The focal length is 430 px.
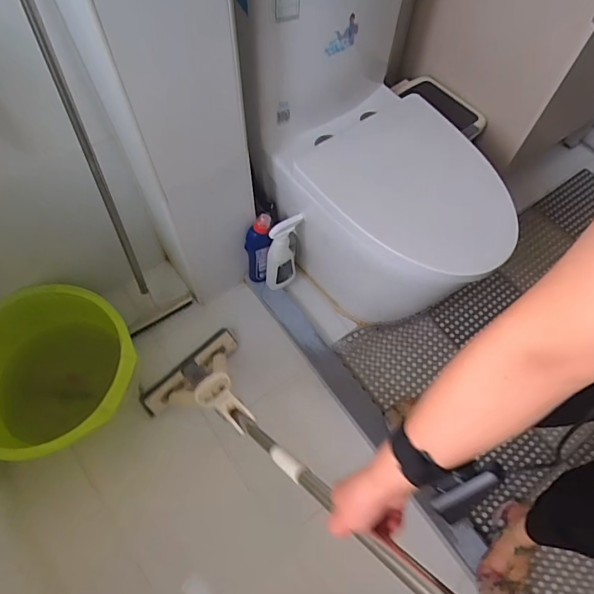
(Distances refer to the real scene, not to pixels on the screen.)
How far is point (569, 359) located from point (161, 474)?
3.574 ft

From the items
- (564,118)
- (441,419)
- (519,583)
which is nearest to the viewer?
(441,419)

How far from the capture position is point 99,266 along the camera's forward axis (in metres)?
1.182

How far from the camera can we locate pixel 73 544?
3.442 feet

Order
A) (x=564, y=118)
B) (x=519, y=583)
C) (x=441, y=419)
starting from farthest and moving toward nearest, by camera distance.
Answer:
1. (x=564, y=118)
2. (x=519, y=583)
3. (x=441, y=419)

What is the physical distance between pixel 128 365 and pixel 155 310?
0.248 m

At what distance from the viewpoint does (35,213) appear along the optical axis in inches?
40.52

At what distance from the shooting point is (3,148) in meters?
0.890

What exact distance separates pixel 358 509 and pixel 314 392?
0.798 meters

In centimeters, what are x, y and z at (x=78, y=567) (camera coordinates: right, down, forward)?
(-52.0, 64.4, 103.5)

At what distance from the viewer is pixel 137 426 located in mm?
1132

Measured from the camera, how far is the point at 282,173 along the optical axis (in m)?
1.126

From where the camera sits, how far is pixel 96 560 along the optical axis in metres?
1.052

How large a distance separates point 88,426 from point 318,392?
589 millimetres

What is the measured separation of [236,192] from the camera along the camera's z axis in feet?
3.387

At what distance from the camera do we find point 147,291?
1.180m

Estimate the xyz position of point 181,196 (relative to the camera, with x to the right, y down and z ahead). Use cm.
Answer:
(-27.7, -24.1, 104.0)

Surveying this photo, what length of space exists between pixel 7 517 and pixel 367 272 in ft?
3.400

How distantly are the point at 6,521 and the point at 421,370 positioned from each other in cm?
110.4

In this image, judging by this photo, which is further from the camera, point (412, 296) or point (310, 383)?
point (310, 383)

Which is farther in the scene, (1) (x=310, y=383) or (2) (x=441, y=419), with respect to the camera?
(1) (x=310, y=383)

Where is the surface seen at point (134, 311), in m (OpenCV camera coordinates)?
(-0.466, 0.042, 1.245)
